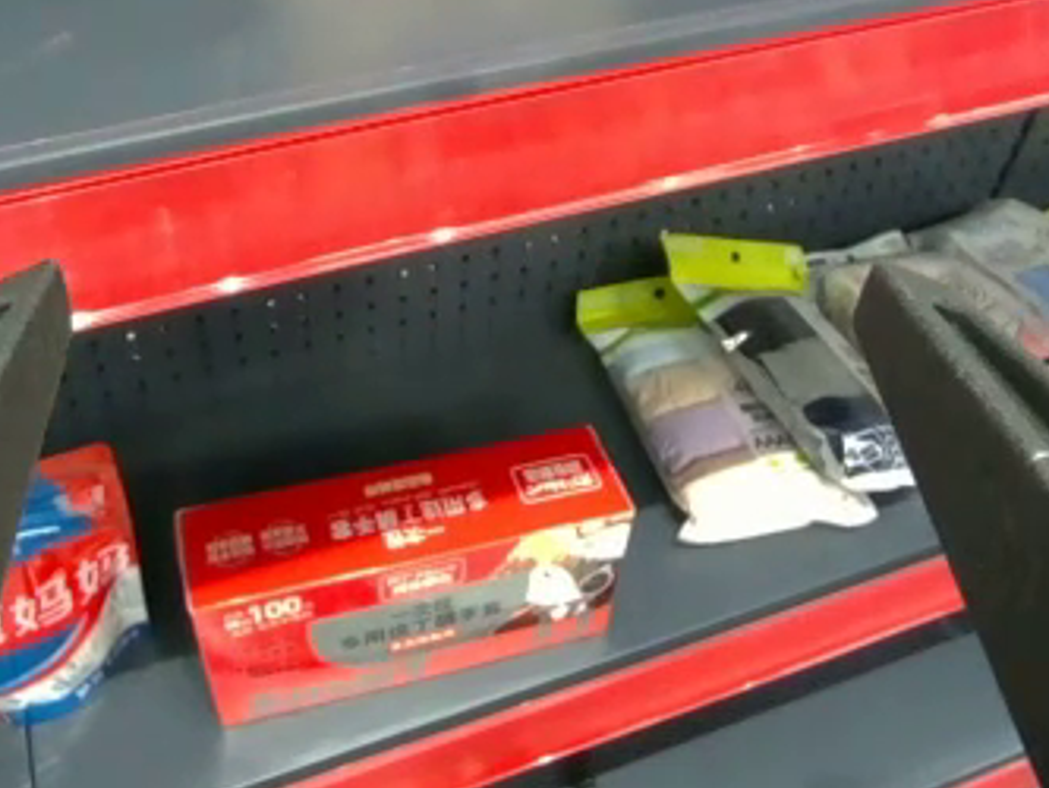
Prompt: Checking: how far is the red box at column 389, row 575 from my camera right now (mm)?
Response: 518 millimeters

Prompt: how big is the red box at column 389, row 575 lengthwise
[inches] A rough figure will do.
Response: 9 inches

